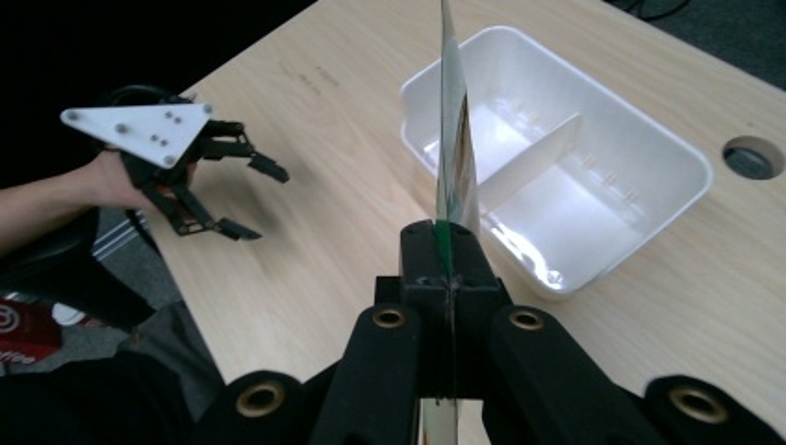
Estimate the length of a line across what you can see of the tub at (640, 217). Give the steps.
True size: about 16.0 cm
Edge pixels: (495, 248), (604, 87)
Size in pixels = sqrt((604 - 495)^2 + (248 - 87)^2) = 194 px
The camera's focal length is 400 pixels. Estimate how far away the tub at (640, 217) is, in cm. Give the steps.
Depth = focal length * true size / size in pixels = 400 * 16.0 / 194 = 33.0 cm
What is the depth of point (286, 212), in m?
0.449
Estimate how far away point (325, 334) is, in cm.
38.1
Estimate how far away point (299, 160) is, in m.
0.476
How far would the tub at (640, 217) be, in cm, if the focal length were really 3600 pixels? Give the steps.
Depth = focal length * true size / size in pixels = 3600 * 16.0 / 194 = 296.9 cm
